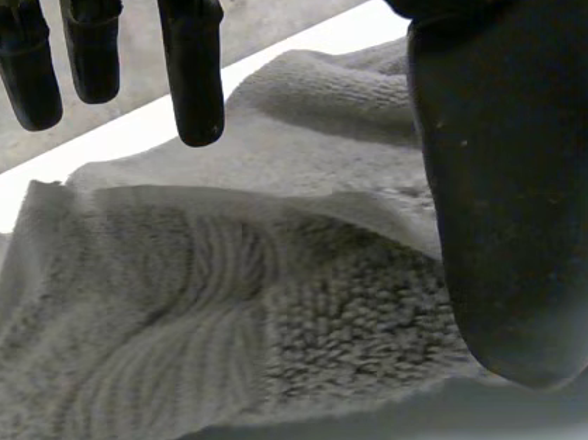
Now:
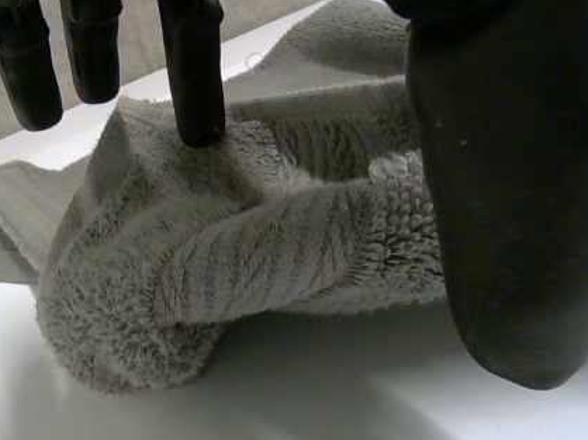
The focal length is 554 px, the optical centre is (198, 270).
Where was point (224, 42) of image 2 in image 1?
hidden
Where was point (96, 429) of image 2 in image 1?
out of view
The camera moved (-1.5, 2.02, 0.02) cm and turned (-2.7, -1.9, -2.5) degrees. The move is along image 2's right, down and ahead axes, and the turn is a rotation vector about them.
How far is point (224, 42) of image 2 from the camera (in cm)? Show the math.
Same point in image 1: hidden, so can't triangulate
Depth by eye ≈ 70.2 cm
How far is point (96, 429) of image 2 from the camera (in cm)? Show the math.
Same point in image 1: out of view, so can't triangulate
Depth by eye ≈ 16.7 cm
